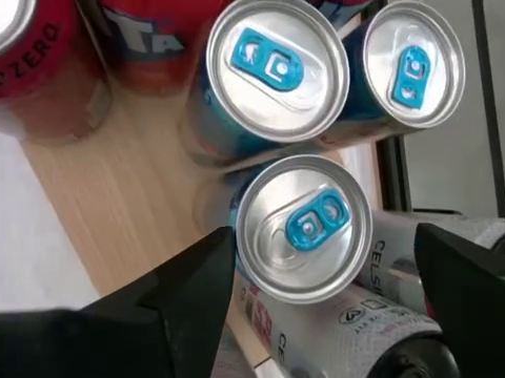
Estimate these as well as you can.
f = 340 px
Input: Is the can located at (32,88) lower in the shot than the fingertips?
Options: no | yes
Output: no
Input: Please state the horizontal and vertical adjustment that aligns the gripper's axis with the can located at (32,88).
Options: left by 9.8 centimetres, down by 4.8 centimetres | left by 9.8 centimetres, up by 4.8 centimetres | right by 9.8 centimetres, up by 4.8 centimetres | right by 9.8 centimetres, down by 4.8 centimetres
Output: left by 9.8 centimetres, up by 4.8 centimetres
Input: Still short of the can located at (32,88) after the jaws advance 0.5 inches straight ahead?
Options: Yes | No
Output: Yes
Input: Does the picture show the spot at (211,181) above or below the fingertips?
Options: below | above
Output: above
